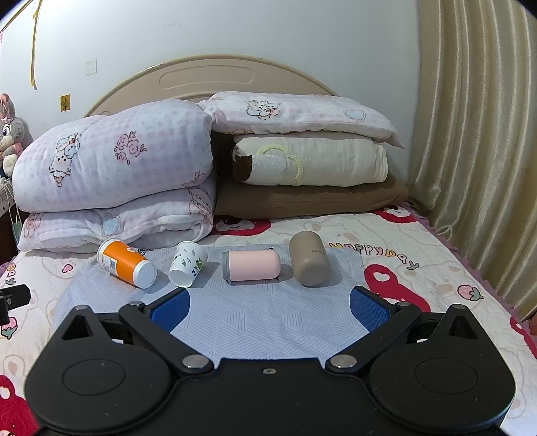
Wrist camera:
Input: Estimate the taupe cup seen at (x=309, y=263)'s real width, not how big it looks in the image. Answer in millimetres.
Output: around 75 mm
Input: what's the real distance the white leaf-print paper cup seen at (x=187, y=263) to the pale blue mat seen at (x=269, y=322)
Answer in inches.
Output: around 7.6 in
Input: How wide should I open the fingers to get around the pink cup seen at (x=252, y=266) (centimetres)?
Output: around 6.5 cm
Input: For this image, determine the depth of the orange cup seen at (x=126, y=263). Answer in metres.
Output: around 0.444 m
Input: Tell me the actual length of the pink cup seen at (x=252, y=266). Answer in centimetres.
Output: around 11.5 cm
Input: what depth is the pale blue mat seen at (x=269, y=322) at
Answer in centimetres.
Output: around 41.6 cm
